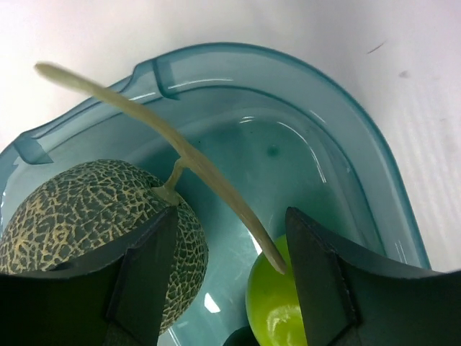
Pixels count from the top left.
| L/R of the rough grey-green melon near <94, 216> w.r.t. gripper | Left. |
| the bright green apple near <277, 303> left or right of hand | Right. |
